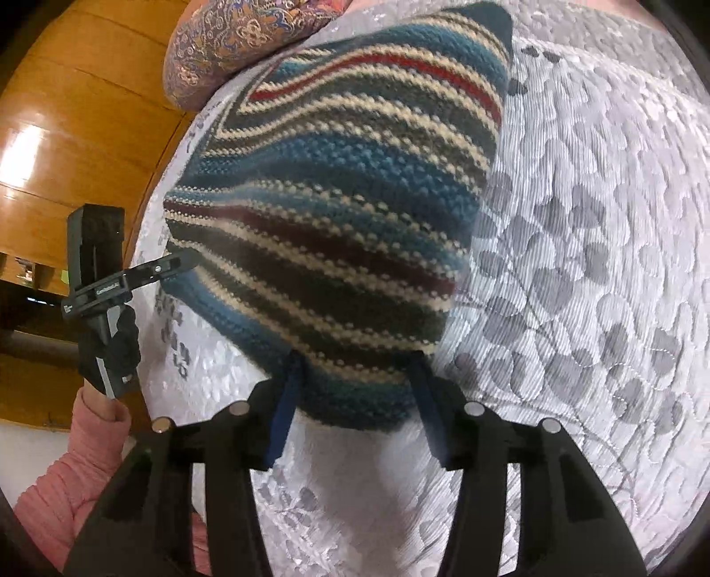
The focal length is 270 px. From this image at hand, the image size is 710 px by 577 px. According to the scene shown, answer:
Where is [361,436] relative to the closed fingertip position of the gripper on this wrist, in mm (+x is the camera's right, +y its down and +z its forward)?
(2, 50, 18)

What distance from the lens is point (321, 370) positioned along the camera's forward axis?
11.7cm

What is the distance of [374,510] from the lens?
13.2cm

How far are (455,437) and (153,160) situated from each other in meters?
1.947

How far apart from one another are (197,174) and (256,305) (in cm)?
13.9

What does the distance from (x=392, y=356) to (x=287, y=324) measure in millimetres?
50

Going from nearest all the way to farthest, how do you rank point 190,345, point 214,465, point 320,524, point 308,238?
point 214,465 → point 308,238 → point 320,524 → point 190,345

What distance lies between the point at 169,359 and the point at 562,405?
1.404 feet

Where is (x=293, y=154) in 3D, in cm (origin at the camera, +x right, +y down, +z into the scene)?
(-2.9, -6.4, 11.3)

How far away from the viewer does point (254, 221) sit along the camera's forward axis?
0.128 meters

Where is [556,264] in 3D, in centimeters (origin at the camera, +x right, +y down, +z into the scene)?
(10.0, -1.3, 10.9)

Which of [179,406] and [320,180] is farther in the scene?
[179,406]

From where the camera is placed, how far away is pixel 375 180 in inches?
3.81

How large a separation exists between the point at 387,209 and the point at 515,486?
143 millimetres

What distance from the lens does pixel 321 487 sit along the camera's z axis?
0.156 m

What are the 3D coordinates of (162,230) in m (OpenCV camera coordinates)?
(-0.385, -0.122, 0.432)

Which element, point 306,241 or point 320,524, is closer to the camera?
point 306,241

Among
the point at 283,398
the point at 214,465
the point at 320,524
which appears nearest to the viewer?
the point at 214,465

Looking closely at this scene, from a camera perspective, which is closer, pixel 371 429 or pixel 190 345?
pixel 371 429

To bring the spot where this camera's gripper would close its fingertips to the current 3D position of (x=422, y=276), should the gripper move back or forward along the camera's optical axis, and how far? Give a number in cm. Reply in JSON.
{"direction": "back", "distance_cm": 2.4}

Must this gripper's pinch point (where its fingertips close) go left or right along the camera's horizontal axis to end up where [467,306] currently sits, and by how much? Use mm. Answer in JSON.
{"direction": "right", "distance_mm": 57}

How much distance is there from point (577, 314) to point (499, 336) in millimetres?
43

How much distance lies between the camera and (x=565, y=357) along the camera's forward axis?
0.324 feet

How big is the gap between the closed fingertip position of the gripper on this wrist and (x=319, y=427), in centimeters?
6.9

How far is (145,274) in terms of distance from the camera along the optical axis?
178 mm

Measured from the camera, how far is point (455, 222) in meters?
0.103

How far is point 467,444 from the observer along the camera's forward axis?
6.4 centimetres
